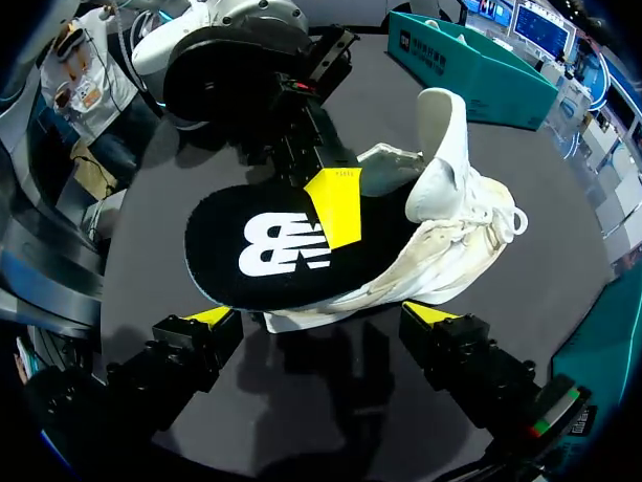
Quick one: depth of the shoe seen at (x=448, y=222)?
=> 102 millimeters
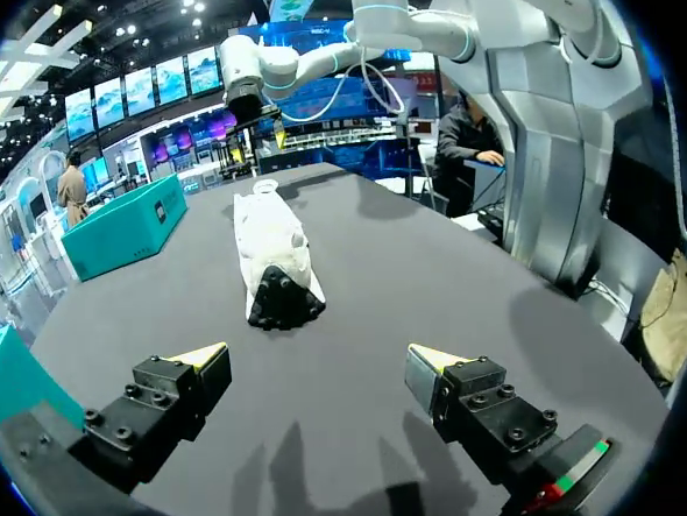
Quick one: depth of the sneaker seen at (x=271, y=242)?
=> 218 millimeters
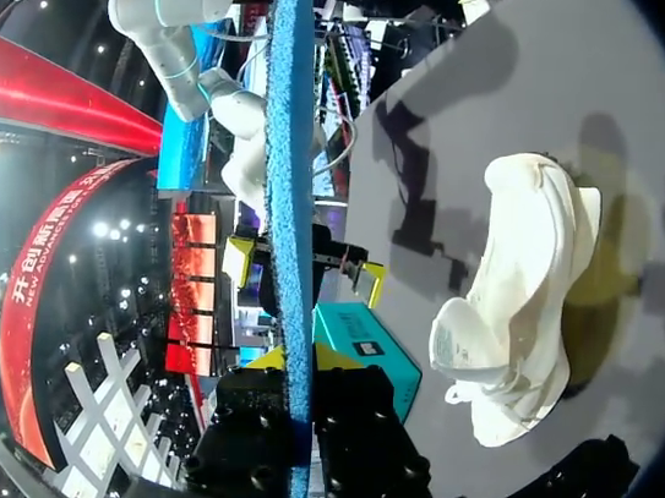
Quick one: depth of the insole seen at (x=290, y=202)?
=> 52 millimeters
